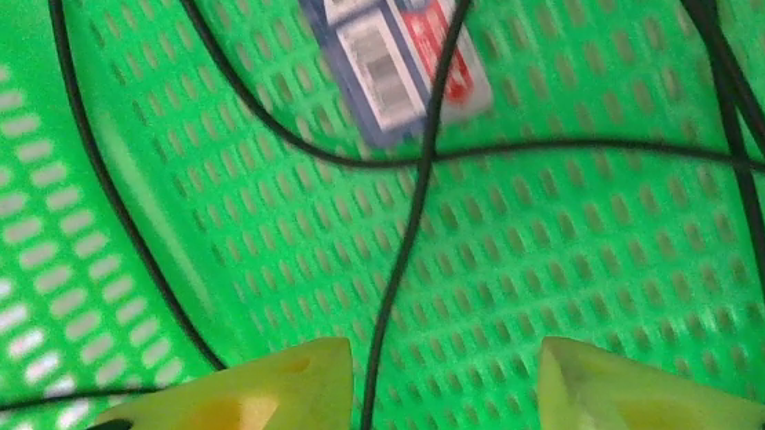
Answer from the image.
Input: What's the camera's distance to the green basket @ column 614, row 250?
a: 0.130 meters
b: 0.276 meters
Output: a
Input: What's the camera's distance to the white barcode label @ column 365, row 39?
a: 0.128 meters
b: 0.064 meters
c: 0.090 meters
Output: a
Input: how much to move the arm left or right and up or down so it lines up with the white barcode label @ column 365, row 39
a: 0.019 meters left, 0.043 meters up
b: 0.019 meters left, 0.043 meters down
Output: a
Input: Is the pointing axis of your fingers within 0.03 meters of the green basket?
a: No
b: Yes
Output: a
